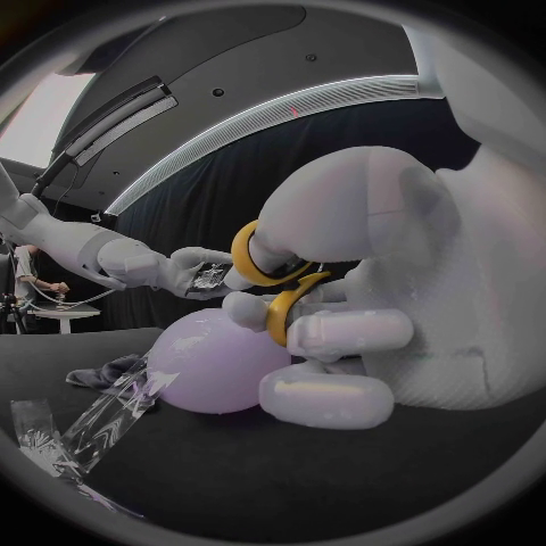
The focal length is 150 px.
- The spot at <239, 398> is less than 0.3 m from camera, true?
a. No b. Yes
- b. Yes
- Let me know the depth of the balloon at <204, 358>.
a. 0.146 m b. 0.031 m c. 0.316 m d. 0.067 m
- a. 0.146 m
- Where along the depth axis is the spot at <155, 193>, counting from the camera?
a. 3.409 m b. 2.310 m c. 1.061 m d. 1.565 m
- d. 1.565 m
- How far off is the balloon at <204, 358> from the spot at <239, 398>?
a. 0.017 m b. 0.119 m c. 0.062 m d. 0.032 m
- c. 0.062 m
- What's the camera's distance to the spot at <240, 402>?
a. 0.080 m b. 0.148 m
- b. 0.148 m
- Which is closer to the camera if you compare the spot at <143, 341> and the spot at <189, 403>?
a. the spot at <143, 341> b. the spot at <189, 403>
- b. the spot at <189, 403>
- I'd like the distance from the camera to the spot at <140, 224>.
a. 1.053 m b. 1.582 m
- b. 1.582 m
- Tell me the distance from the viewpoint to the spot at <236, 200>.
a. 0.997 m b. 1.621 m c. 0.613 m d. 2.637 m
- a. 0.997 m
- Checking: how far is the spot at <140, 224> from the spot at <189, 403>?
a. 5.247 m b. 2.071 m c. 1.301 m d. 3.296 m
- b. 2.071 m
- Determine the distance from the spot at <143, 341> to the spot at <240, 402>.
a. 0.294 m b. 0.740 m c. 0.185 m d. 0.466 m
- d. 0.466 m
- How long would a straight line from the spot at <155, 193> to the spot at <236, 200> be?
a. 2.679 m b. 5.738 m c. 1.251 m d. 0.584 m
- c. 1.251 m
